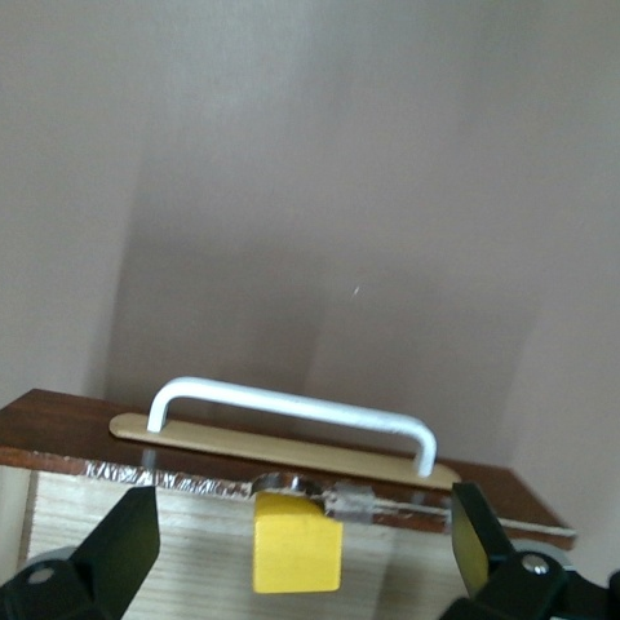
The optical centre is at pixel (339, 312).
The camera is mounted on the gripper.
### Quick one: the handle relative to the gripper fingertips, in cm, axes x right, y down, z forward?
(-6.0, -1.6, 11.1)

